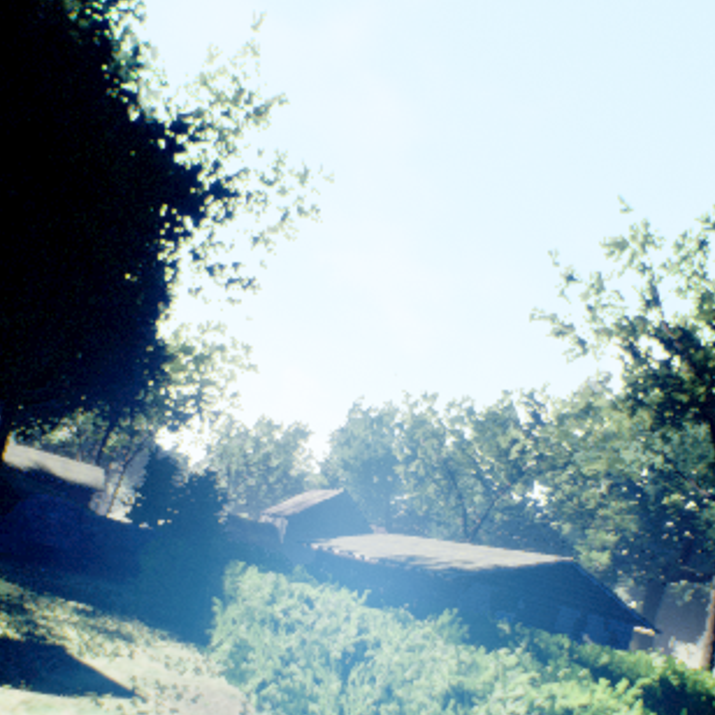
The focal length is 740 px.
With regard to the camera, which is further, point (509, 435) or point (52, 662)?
point (509, 435)

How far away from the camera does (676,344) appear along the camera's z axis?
38.1m

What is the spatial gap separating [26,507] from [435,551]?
21.0 meters

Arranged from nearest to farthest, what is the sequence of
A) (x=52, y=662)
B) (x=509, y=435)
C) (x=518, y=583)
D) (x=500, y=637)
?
(x=52, y=662) → (x=500, y=637) → (x=518, y=583) → (x=509, y=435)

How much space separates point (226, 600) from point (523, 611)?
66.1ft

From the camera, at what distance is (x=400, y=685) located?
8.28 metres

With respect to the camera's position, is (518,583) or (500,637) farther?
(518,583)

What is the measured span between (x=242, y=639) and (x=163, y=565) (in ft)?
26.4

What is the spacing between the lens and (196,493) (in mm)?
30130

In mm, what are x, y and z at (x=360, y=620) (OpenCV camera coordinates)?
(47, 4363, 11599)

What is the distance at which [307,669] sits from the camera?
1099cm

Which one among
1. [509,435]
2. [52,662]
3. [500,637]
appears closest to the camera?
[52,662]

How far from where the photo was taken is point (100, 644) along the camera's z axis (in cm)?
1426

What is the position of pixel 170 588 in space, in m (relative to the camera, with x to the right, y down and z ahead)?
(-5.12, 6.37, 19.48)

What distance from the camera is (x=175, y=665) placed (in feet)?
46.9

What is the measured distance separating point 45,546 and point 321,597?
19.2 meters

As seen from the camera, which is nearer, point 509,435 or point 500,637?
point 500,637

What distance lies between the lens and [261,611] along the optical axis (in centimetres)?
1420

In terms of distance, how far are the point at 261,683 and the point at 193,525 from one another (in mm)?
16141

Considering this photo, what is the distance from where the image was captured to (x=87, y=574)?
1075 inches

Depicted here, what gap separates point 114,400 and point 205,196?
3398cm

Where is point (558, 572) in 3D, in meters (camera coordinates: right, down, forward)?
(9.57, 10.37, 34.01)

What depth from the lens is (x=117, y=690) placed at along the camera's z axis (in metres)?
11.1
